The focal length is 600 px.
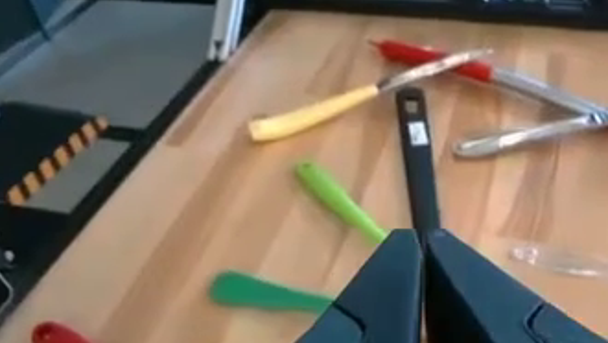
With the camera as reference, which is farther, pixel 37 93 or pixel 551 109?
pixel 37 93

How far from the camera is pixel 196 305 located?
38.0 centimetres

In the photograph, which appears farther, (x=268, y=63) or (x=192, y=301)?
(x=268, y=63)

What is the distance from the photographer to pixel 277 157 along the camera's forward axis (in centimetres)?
47.6

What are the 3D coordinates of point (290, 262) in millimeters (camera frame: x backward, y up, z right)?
(-393, -59, -8)

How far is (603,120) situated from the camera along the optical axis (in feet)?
1.415

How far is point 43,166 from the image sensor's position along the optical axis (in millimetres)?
1879

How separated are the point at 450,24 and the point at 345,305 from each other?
0.566 m

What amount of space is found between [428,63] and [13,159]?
1.751 m

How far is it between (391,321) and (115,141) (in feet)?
6.740

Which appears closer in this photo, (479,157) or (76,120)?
(479,157)

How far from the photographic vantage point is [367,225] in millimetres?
398

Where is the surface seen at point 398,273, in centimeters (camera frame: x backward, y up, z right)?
(-8.5, -1.4, 1.4)

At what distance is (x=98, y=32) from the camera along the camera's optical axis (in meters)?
2.718

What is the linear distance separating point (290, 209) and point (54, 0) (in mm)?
2669

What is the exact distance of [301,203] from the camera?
43.2 cm

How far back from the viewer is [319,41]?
60.6cm
